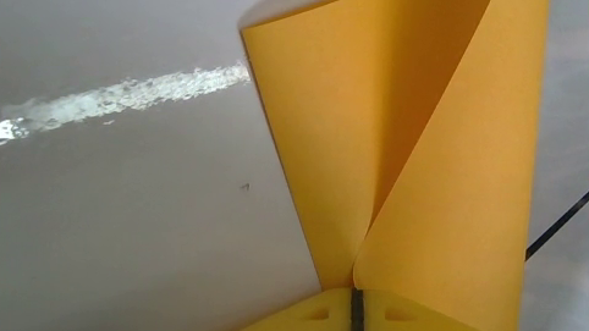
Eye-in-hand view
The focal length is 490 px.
Q: Going 10 millimeters along the direction the fingers point: short of the orange-yellow paper at <400, 84> still?
A: Yes
Q: how much do we translate the arm in the plane perpendicular to the gripper's axis to target the orange-yellow paper at <400, 84>
Answer in millimeters.
A: right by 8, up by 38
